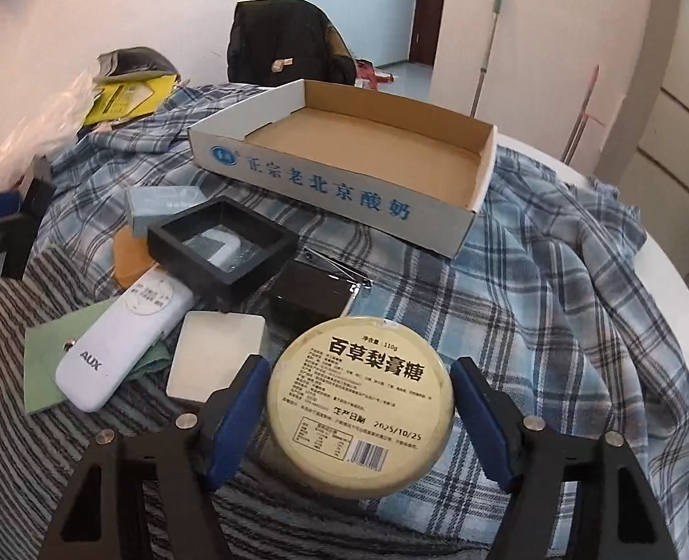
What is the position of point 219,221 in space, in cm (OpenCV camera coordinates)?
(-8.6, -4.0, 19.5)

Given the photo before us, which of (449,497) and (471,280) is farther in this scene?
(471,280)

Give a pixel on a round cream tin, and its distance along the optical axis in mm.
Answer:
(362,401), 99 mm

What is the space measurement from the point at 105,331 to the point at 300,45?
4.768 feet

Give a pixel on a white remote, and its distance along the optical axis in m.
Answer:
(124,341), 0.118 m

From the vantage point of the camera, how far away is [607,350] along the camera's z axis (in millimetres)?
138

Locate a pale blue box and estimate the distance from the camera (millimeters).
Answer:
(159,201), 181 millimeters

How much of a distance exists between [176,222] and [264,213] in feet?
0.26

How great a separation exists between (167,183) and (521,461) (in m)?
0.30

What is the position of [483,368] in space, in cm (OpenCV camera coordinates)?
(7.8, 5.0, 15.5)

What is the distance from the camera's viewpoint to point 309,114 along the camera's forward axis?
1.097ft

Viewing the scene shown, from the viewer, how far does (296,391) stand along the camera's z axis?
10.1 centimetres

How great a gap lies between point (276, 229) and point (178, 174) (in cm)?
13.8

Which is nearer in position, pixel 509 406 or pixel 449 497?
pixel 509 406

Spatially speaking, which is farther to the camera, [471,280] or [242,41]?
[242,41]

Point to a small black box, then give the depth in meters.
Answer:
[309, 296], 0.147 meters

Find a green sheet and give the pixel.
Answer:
(54, 351)

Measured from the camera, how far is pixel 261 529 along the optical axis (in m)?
0.09

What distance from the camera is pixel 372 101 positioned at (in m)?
0.31

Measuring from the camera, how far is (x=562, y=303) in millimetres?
180

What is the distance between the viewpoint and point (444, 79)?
1.25 metres

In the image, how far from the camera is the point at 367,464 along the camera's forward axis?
85 mm

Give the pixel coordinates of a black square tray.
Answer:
(219, 251)
